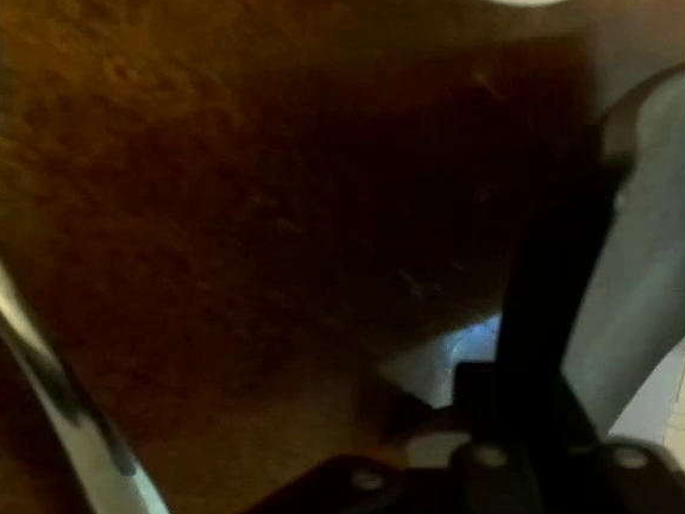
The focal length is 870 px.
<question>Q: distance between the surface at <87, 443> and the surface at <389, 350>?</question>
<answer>10.1 cm</answer>
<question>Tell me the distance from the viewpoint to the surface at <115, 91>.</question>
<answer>15.4 cm</answer>
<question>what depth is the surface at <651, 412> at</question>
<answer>41.2 cm</answer>
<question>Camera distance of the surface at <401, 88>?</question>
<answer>21.6 cm</answer>
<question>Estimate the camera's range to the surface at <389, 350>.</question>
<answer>23.2 cm</answer>
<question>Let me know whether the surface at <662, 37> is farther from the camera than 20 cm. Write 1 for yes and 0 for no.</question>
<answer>1</answer>
